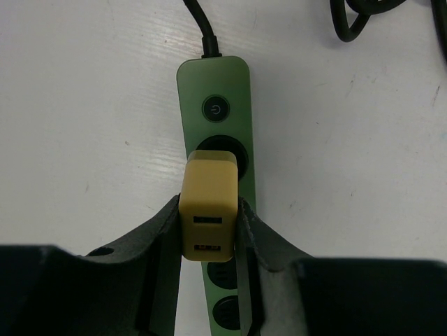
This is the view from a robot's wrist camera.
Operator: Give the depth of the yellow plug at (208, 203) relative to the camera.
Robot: The camera is 4.8 inches from the yellow plug at (208, 203).
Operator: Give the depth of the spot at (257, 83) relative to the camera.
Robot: The camera is 7.7 inches from the spot at (257, 83).
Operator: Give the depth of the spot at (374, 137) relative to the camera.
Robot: The camera is 8.2 inches from the spot at (374, 137).
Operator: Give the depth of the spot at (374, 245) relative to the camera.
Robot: The camera is 9.5 inches from the spot at (374, 245).
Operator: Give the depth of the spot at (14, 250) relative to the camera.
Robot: The camera is 1.4 inches from the spot at (14, 250).
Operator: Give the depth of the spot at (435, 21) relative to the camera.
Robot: The camera is 7.1 inches from the spot at (435, 21).
